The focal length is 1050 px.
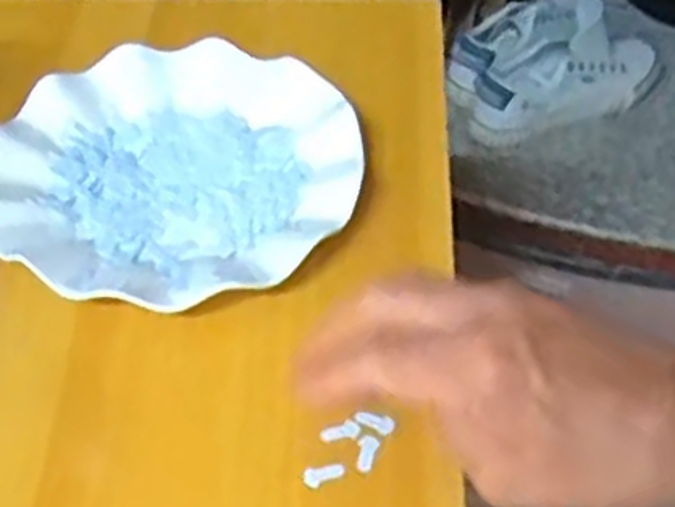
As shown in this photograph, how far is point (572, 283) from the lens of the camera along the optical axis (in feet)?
3.909

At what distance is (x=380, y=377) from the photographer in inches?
14.33

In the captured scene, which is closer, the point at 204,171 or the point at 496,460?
the point at 496,460

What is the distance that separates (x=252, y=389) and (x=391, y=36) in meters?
0.271

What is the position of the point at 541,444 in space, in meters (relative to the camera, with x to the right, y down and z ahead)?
(0.064, 0.061, 0.338)

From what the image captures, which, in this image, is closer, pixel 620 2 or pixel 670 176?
pixel 670 176

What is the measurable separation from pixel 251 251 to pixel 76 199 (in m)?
0.095

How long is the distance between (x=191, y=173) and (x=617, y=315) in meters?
0.772

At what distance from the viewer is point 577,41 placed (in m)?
1.267

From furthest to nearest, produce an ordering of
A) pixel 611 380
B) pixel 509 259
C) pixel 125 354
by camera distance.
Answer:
1. pixel 509 259
2. pixel 125 354
3. pixel 611 380

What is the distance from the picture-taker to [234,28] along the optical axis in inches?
25.16

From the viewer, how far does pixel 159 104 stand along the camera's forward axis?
564 millimetres

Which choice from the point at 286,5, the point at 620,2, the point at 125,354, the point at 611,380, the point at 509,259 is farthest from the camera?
the point at 620,2

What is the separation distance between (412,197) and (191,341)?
5.47 inches

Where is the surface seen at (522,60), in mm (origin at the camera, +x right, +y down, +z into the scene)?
(209, -220, 1256)

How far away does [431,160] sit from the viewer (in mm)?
554

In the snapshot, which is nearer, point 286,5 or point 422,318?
point 422,318

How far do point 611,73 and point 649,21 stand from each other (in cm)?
21.6

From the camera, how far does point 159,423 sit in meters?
0.428

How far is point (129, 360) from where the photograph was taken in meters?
0.452

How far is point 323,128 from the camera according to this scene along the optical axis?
0.541 meters

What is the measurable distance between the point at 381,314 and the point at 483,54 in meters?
0.930

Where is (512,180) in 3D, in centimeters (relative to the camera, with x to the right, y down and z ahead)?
(19.3, -8.0, 120.6)
